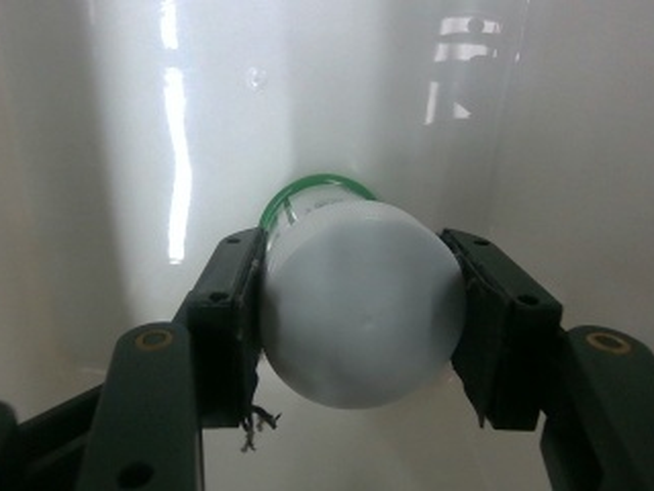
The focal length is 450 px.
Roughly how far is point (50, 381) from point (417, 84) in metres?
0.173

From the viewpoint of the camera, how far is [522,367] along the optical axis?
2.98 inches

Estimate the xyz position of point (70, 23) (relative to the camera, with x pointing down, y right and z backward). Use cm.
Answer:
(-6.5, -7.5, -12.5)

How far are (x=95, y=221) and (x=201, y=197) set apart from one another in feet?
0.125

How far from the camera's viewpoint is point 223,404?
0.247 feet

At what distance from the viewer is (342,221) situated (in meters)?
0.080

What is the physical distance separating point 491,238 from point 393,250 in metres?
0.088

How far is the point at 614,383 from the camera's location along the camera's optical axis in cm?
6.2

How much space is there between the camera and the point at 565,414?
69 millimetres

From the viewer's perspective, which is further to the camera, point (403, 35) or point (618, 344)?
point (403, 35)

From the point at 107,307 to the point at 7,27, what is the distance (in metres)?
0.094

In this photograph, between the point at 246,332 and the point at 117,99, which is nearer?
the point at 246,332

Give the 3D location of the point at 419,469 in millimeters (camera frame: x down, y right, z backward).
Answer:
(97, 40, -194)

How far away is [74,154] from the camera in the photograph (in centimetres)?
13.9

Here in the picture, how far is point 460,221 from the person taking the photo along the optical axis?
0.502ft

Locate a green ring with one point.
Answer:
(330, 181)

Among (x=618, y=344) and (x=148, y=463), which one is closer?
(x=148, y=463)

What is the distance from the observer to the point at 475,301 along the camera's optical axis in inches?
3.32
